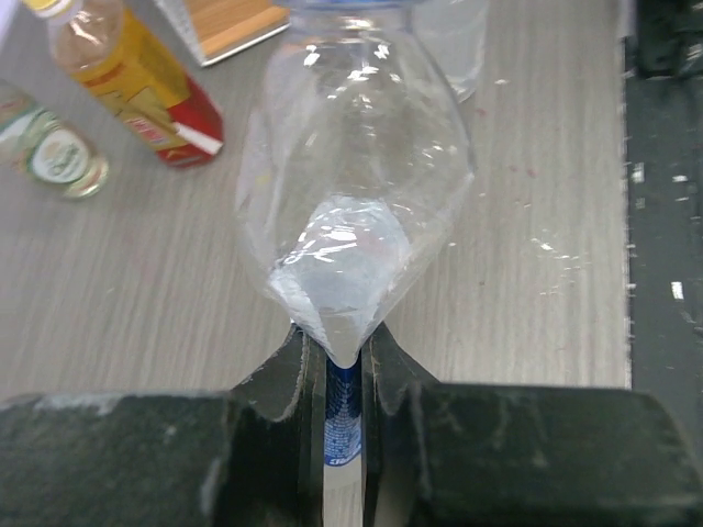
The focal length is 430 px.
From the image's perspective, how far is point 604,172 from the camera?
339mm

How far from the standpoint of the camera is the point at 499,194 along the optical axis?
35.1cm

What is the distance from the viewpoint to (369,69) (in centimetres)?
9.3

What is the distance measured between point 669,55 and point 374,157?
0.39 metres

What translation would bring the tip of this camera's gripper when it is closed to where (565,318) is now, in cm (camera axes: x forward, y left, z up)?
(16.5, -15.9, -2.1)

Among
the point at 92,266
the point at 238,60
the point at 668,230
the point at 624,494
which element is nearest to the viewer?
the point at 624,494

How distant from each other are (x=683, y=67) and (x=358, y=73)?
381mm

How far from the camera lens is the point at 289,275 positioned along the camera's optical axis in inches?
3.67

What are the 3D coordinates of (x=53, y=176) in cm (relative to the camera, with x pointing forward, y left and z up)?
(38.8, 27.2, 8.2)

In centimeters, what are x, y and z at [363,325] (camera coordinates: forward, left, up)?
(10.0, -0.2, -1.4)

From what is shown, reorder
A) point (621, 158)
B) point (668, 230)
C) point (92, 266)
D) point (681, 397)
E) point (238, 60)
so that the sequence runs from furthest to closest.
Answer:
point (238, 60)
point (92, 266)
point (621, 158)
point (668, 230)
point (681, 397)

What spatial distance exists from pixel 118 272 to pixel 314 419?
0.38m

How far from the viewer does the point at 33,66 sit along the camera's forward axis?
51.2 cm

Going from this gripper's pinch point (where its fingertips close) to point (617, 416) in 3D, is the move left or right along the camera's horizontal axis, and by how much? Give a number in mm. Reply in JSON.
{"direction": "right", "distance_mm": 24}

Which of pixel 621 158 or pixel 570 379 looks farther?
pixel 621 158

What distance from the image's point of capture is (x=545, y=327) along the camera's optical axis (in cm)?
31.5

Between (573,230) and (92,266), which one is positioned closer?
(573,230)

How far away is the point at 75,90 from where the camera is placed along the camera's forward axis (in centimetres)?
48.6

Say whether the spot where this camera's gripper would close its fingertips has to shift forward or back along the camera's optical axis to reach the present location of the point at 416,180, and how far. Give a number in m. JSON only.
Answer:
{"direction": "back", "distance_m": 0.050}

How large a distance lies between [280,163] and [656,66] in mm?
391

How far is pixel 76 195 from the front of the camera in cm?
42.7

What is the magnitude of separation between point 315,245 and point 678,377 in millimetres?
311

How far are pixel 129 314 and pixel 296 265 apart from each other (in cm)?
35.5

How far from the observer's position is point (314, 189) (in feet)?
0.31

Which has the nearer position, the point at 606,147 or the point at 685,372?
the point at 685,372

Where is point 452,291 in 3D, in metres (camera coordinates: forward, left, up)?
(0.336, -0.078, -0.020)

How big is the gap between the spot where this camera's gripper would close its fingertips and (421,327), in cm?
19.5
